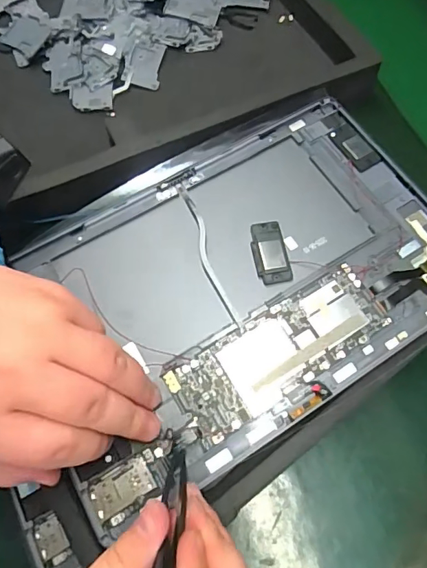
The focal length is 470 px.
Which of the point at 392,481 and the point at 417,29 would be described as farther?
the point at 417,29

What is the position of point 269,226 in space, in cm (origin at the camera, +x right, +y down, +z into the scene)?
(3.5, -3.6, 28.8)

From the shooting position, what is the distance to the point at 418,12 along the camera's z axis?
0.563 meters

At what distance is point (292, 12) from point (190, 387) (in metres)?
0.354

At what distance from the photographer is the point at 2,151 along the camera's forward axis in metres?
0.237

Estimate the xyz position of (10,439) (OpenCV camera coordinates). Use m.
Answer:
(-0.079, 0.060, 0.194)

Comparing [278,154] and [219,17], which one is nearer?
[278,154]

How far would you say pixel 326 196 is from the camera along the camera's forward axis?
0.294 m

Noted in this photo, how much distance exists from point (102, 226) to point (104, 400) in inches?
4.75

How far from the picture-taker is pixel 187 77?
1.262 ft

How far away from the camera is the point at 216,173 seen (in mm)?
305

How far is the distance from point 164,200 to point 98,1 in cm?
24.3

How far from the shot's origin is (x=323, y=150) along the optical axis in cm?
30.8

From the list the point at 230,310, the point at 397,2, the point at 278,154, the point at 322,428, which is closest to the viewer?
the point at 322,428

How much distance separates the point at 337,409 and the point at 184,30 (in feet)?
1.120

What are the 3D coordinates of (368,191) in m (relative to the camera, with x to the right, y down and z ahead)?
(0.101, -0.060, 0.293)

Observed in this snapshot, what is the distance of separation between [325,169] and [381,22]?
397 millimetres

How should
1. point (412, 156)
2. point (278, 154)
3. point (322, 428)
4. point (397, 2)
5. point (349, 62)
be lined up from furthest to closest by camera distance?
point (397, 2) → point (412, 156) → point (349, 62) → point (278, 154) → point (322, 428)

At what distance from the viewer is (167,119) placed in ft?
1.134

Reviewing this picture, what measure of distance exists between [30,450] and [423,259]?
0.750 ft

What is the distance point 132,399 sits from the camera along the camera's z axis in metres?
0.230

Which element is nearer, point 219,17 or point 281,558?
point 281,558

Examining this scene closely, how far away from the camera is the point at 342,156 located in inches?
12.05
